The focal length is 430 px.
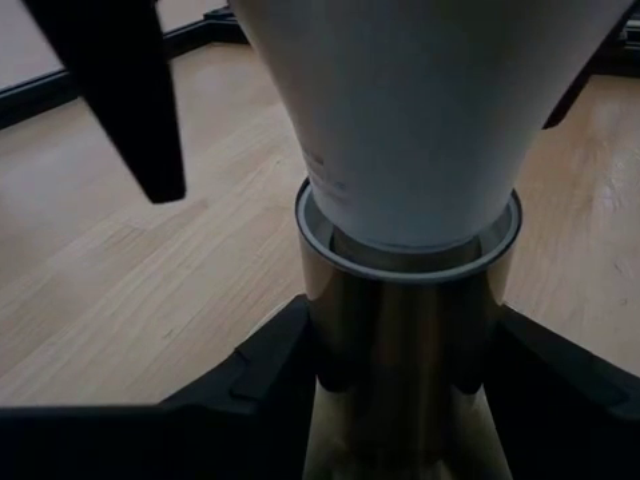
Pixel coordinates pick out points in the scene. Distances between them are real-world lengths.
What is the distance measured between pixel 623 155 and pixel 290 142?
189 millimetres

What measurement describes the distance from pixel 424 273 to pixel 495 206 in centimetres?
1.5

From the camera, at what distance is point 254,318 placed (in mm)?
157

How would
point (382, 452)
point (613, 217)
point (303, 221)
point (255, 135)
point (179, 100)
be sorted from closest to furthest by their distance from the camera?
point (303, 221), point (382, 452), point (613, 217), point (255, 135), point (179, 100)

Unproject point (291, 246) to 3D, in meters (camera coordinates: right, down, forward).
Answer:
(-0.012, 0.003, 0.187)

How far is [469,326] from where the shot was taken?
2.96 inches

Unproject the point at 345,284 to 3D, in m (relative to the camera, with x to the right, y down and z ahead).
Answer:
(0.004, 0.007, 0.071)

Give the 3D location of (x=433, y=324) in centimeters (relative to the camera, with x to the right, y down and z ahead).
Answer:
(1.9, 1.4, 7.1)

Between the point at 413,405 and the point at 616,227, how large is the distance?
0.147 meters

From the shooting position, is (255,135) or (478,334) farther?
(255,135)

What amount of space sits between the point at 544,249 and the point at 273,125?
0.190 m

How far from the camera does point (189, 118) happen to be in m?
0.313

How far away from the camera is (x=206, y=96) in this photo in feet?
1.133

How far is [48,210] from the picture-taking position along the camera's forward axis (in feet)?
0.765

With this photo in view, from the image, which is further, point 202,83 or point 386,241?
point 202,83

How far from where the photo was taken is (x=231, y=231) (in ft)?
0.657

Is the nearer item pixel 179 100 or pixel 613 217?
pixel 613 217

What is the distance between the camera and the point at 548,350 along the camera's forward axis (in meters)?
0.073

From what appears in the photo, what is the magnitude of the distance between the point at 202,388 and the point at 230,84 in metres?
0.339

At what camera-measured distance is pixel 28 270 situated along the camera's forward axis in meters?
0.195

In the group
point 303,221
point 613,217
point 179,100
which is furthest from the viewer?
point 179,100

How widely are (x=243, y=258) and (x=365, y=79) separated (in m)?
0.145

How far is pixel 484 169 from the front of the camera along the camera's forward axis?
5.6 cm
